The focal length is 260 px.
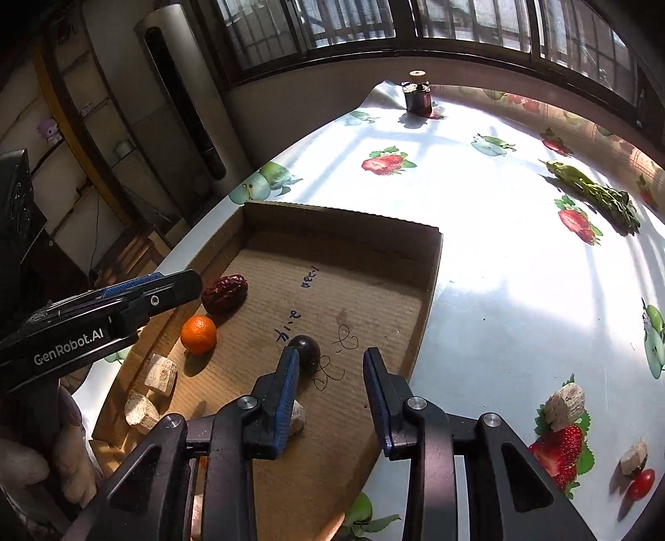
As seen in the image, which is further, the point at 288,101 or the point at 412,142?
the point at 288,101

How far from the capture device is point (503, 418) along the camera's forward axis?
116 mm

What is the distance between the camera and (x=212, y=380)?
0.176 metres

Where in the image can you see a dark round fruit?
[304,352]

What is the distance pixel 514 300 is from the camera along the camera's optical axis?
0.520 feet

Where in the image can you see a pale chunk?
[565, 406]

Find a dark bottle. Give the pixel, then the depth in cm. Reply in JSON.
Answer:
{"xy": [417, 97], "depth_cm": 37.7}

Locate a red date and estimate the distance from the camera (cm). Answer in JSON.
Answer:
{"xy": [225, 294], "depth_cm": 20.1}

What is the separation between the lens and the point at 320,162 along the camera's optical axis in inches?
13.41

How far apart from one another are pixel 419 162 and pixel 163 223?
1.935 m

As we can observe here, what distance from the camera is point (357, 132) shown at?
38.2 cm

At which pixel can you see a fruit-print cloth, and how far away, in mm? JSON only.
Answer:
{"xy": [478, 258], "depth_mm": 188}

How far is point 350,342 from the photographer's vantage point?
0.172 m

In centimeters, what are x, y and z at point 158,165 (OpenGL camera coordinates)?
(-119.5, 85.6, -135.8)

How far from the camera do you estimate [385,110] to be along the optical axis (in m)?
0.433

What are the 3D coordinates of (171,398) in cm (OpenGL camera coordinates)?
(-13.4, -9.4, -17.2)

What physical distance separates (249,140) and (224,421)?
204.2cm

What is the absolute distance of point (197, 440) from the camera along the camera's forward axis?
62 mm

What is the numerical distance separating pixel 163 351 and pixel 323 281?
163 mm

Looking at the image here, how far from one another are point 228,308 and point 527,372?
0.778 ft

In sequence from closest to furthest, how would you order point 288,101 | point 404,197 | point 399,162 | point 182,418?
point 182,418, point 404,197, point 399,162, point 288,101

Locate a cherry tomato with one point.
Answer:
[641,483]
